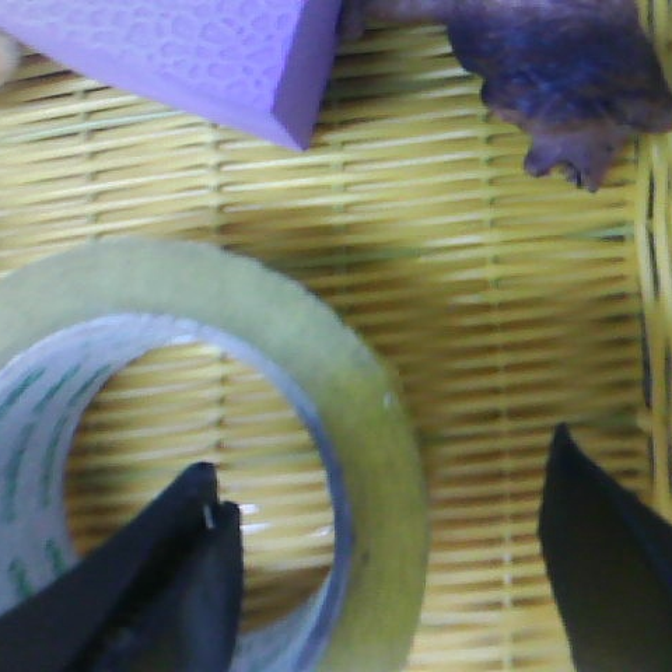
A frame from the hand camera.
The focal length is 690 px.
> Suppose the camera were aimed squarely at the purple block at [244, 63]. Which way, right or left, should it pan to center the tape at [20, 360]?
Left
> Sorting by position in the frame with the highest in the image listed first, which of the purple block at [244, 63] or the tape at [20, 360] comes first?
The purple block
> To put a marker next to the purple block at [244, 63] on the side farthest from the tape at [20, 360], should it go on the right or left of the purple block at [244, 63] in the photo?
Right
